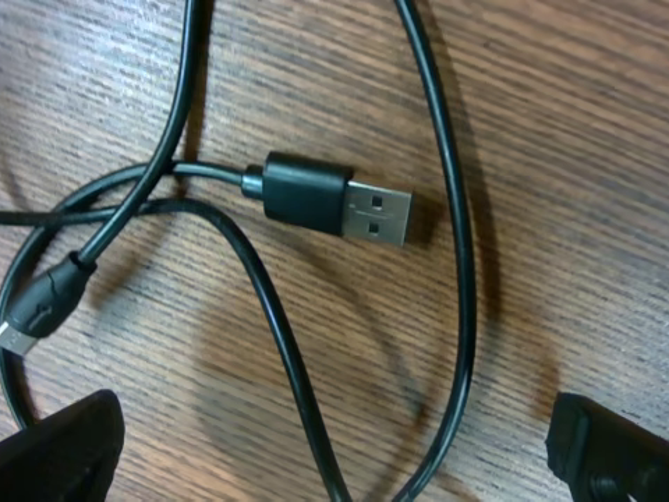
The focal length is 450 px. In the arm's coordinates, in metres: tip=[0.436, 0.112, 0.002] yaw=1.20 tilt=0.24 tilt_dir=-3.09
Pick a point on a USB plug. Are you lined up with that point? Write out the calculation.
USB plug: pixel (346, 202)
Spot straight below the gripper: (347, 386)
Gap right in the image ≈ 0.000 m
Gap up in the image ≈ 0.045 m
Image right, in the arm's axes = (cos(yaw), sin(yaw)) = (cos(1.20), sin(1.20)) = (0.362, 0.932)
Image up, in the arm's axes = (-sin(yaw), cos(yaw)) = (-0.932, 0.362)
Move = gap right × image right + gap up × image up = 0.000 × (0.362, 0.932) + 0.045 × (-0.932, 0.362) = (-0.042, 0.016) m
Target = tip + move = (0.436, 0.112) + (-0.042, 0.016) = (0.394, 0.128) m
Length of the move = √((-0.042)² + 0.016²) = 0.045 m
Lined up (within 0.02 m)? 0.045 ≥ 0.02, so no
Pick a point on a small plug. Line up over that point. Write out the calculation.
Small plug: pixel (41, 303)
Spot straight below the gripper: (347, 386)
Gap right in the image ≈ -0.067 m
Gap up in the image ≈ 0.022 m
Image right, in the arm's axes = (cos(yaw), sin(yaw)) = (cos(1.20), sin(1.20)) = (0.362, 0.932)
Image up, in the arm's axes = (-sin(yaw), cos(yaw)) = (-0.932, 0.362)
Move = gap right × image right + gap up × image up = -0.067 × (0.362, 0.932) + 0.022 × (-0.932, 0.362) = (-0.045, -0.054) m
Target = tip + move = (0.436, 0.112) + (-0.045, -0.054) = (0.391, 0.058) m
Length of the move = √((-0.045)² + (-0.054)²) = 0.070 m
Already lined up (within 0.02 m)? 0.070 ≥ 0.02, so no
